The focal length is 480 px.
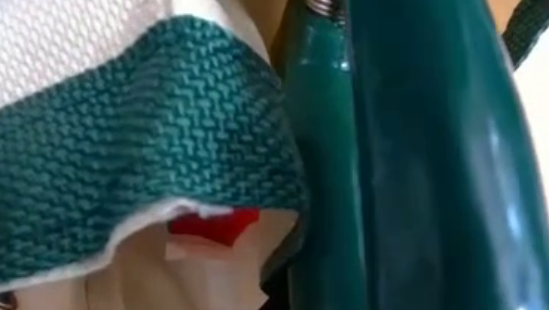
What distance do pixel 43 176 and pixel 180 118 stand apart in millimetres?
24

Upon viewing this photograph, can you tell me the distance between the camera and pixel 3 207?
0.077 m

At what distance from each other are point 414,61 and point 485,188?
0.016 m

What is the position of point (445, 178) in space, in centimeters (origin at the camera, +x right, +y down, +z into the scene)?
(1.9, 0.2, 5.1)

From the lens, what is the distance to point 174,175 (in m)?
0.072

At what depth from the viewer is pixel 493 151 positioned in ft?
0.163

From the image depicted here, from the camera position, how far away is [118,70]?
8.2cm

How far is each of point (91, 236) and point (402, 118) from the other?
0.164 feet

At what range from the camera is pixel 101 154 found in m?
0.078

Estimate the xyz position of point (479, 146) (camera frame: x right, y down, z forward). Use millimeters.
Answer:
(22, -1, 50)

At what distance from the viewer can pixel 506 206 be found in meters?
0.048

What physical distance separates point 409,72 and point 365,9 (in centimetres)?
1.1

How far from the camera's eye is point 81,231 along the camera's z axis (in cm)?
7.5

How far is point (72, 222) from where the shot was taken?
0.247 ft

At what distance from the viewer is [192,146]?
0.073m

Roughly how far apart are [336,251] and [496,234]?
25mm

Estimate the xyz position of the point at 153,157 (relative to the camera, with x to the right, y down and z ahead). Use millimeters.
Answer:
(-18, 0, 73)
